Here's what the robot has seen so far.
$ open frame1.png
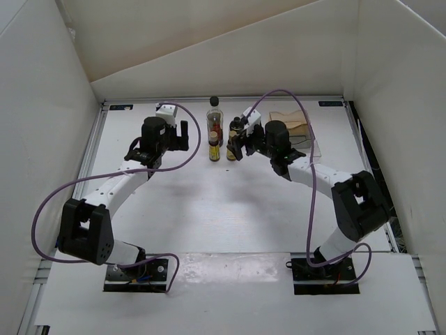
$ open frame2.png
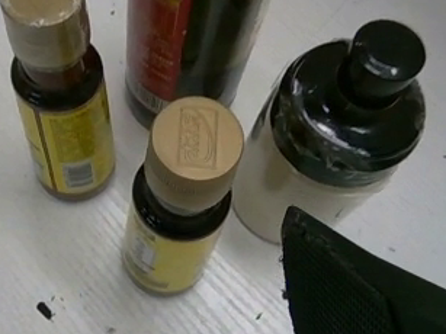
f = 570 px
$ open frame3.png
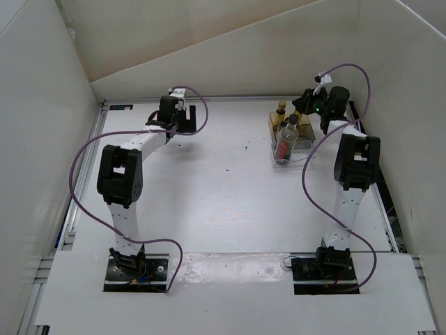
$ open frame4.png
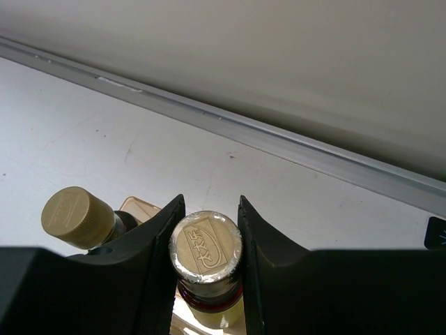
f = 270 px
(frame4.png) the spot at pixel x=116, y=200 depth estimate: 32 cm
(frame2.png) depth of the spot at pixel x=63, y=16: 18 cm
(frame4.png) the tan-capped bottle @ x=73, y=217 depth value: 14 cm
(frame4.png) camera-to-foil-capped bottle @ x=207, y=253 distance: 10 cm
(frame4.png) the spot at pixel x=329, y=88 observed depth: 27 cm
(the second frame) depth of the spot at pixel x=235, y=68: 28 cm
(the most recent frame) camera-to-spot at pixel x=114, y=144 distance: 36 cm
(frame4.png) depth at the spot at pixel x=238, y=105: 37 cm
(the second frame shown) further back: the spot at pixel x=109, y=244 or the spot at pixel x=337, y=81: the spot at pixel x=109, y=244
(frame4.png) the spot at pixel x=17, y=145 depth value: 38 cm
